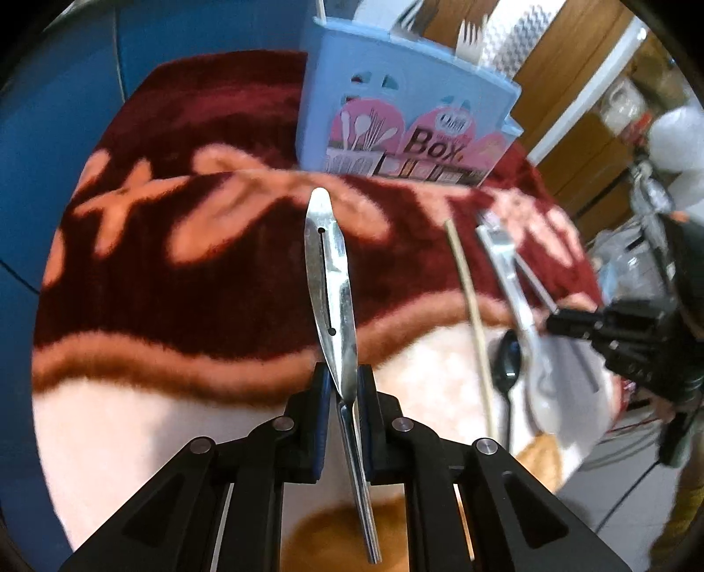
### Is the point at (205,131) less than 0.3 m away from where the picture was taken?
yes

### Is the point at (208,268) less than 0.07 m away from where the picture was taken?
no

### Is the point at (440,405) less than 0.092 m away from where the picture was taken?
no

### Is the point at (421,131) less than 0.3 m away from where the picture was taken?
yes

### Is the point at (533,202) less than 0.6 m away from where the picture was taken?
yes

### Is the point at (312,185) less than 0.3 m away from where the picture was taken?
yes

